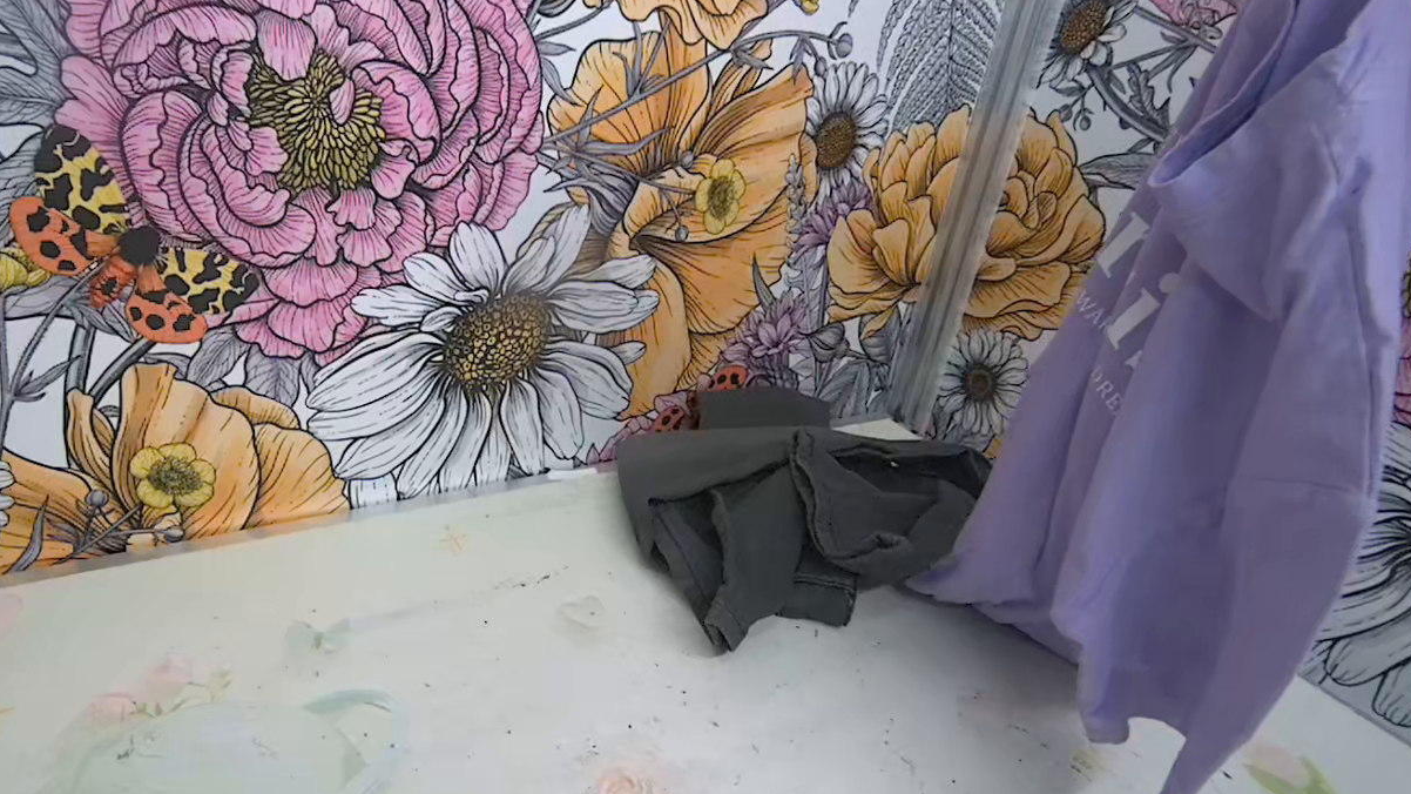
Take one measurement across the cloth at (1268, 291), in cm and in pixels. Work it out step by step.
Physical span: about 14.3 cm
Edges: (1119, 221), (1398, 353)
Span in pixels = sqrt((1398 - 1119)^2 + (353 - 221)^2) = 309 px
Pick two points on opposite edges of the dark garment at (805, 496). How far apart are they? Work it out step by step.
Physical span: about 15.8 cm
Edges: (799, 426), (817, 620)
Span in pixels = sqrt((817 - 799)^2 + (620 - 426)^2) = 195 px
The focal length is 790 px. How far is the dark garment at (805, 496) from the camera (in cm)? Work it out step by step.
Depth = focal length * physical span / span in pixels = 790 * 15.8 / 195 = 64.0 cm
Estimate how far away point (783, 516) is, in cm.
64.3
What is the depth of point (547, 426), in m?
0.789
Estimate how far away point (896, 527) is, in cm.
68.7
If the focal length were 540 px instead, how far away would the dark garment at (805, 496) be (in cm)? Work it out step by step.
Depth = focal length * physical span / span in pixels = 540 * 15.8 / 195 = 43.8 cm
